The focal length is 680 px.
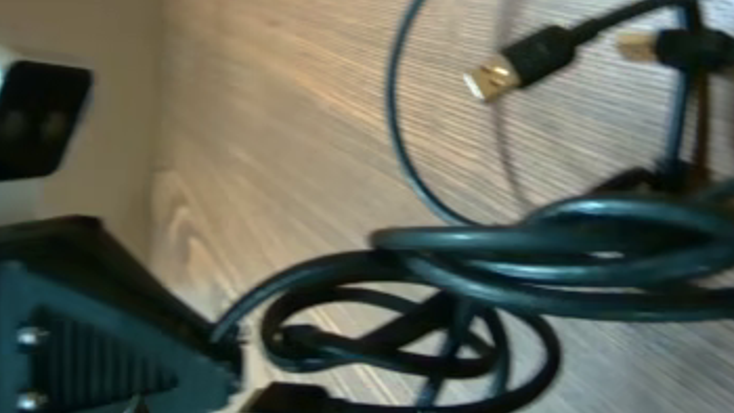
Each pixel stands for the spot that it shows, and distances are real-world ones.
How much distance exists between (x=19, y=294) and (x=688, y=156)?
214mm

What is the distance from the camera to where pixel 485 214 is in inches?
12.62

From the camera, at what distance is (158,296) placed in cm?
20.5

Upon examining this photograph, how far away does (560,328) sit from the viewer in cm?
28.4

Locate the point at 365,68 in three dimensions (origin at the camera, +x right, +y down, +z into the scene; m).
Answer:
(-0.002, -0.083, 0.407)

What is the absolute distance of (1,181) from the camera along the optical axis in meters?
0.200

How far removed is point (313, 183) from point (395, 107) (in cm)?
11.8

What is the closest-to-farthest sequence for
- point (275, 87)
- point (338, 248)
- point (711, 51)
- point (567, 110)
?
point (711, 51) → point (567, 110) → point (338, 248) → point (275, 87)

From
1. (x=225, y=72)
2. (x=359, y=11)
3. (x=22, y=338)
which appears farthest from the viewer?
(x=225, y=72)

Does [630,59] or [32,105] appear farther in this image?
[630,59]

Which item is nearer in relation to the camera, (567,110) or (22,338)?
(22,338)

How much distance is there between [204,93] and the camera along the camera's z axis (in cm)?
69.5

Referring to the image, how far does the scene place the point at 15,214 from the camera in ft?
0.711

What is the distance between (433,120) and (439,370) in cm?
18.2

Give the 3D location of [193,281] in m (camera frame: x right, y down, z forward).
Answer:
(-0.198, 0.086, 0.761)

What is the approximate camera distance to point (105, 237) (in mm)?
228

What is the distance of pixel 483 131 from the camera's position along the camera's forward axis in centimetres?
31.9

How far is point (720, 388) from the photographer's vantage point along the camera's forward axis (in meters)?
0.227

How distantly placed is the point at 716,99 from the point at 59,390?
22.1 centimetres

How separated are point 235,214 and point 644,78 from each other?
440 mm

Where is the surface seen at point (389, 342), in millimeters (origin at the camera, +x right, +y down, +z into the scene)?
(5, 37, 190)

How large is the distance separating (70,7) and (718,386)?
2.647ft

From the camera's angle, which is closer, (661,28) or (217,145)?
(661,28)
